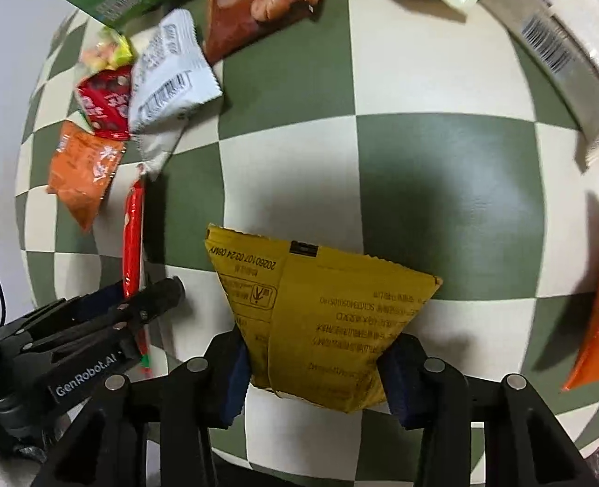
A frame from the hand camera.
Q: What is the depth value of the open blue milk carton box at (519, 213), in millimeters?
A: not visible
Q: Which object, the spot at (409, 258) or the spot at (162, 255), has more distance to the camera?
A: the spot at (162, 255)
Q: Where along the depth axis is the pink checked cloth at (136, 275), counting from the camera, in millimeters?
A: pink checked cloth not visible
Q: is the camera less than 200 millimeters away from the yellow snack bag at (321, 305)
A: yep
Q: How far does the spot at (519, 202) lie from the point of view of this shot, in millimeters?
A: 104 millimeters
